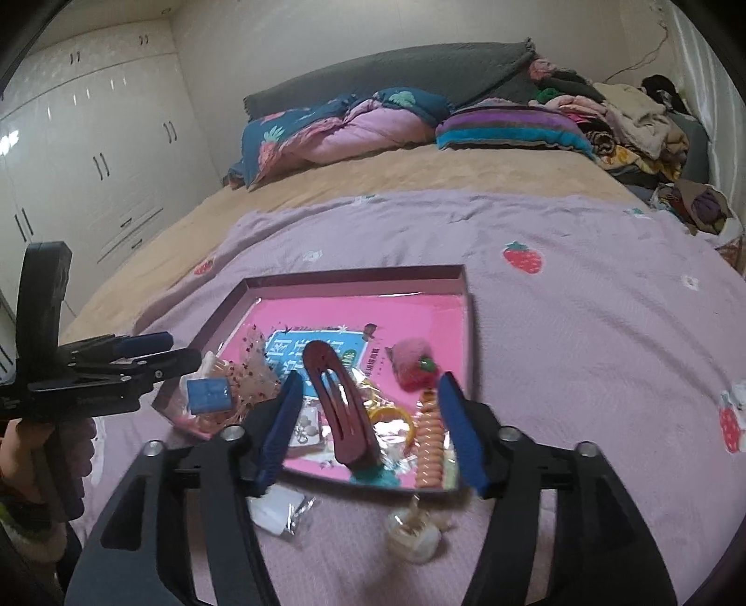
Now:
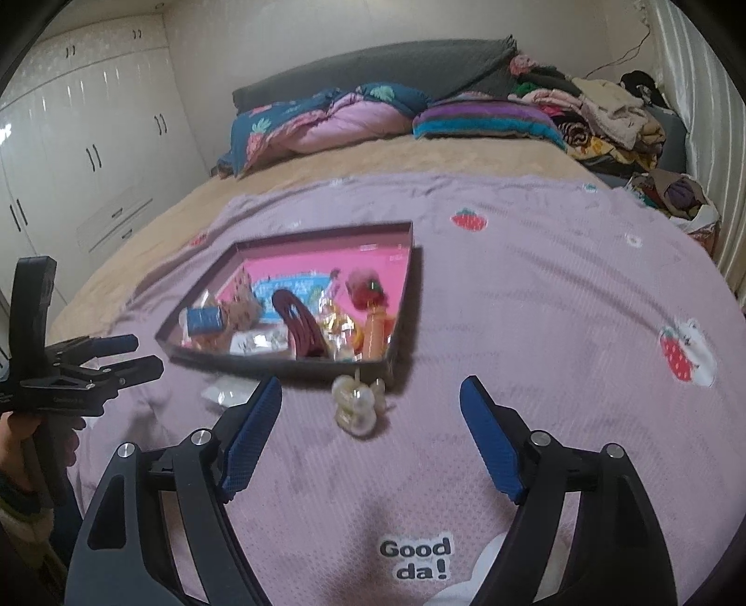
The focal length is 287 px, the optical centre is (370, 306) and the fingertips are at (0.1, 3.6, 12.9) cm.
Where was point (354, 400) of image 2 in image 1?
[416, 541]
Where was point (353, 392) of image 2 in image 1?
[414, 532]
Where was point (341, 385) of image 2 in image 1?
[398, 522]
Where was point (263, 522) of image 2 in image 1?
out of view
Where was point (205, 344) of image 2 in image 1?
[213, 423]
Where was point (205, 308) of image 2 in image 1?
[209, 379]
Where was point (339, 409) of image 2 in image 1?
[392, 540]
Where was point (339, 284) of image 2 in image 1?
[376, 347]
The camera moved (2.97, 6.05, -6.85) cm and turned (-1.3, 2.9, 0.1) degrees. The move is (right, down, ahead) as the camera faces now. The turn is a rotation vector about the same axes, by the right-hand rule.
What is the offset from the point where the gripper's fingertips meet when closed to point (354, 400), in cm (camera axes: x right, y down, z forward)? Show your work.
Same point in image 1: (416, 541)
Lens distortion: too large to triangulate
Depth by eye: about 18.8 cm
Right of the camera: about -1.1 cm
Down from the camera: about 6.4 cm
Offset = (right, down, depth) - fingertips = (-1.1, 6.4, 18.8) - (0.1, 3.6, 12.9) = (-1.2, 2.8, 5.9) cm
If I closed now, would that point be between the fingertips? no
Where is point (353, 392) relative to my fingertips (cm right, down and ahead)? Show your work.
Same point in image 1: (414, 532)
Lens distortion: too large to triangulate
Depth by eye: about 19.3 cm
Right of the camera: about -1.2 cm
Down from the camera: about 6.0 cm
Offset = (right, down, depth) - fingertips = (-1.2, 6.0, 19.3) - (0.1, 3.6, 12.9) = (-1.3, 2.4, 6.4) cm
If I closed now, would that point be between the fingertips? no
